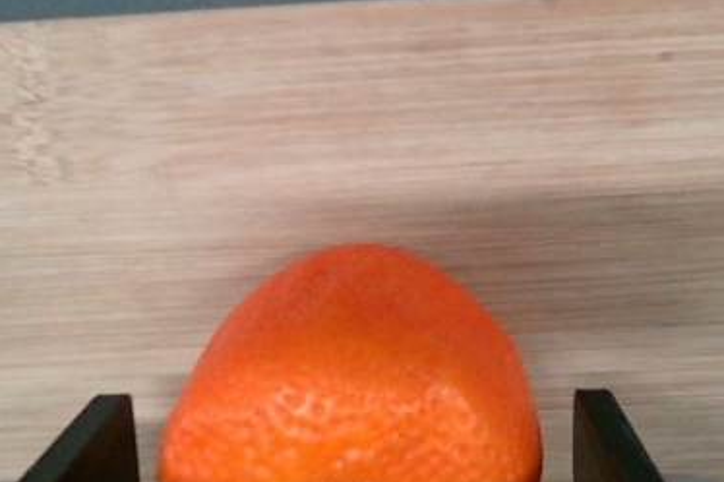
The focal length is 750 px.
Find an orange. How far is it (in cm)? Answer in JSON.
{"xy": [349, 459], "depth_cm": 11.1}
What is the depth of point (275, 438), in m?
0.11
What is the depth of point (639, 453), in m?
0.12
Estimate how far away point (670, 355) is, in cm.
16.4
